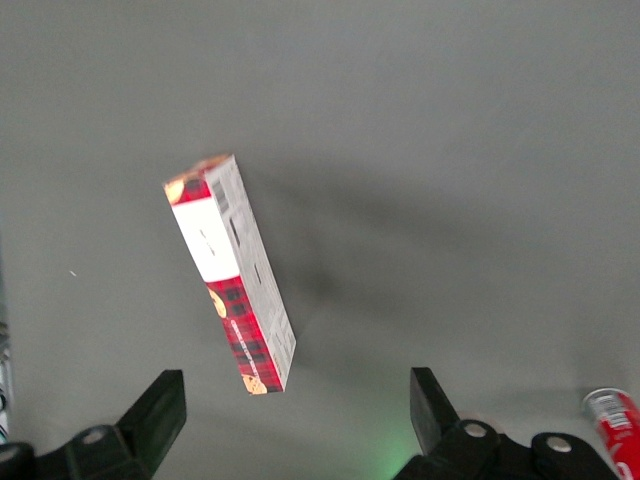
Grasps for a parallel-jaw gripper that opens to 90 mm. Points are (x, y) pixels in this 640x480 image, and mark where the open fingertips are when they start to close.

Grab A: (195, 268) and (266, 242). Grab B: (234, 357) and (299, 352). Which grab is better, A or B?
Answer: A

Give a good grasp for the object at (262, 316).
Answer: [[206, 296], [279, 285]]

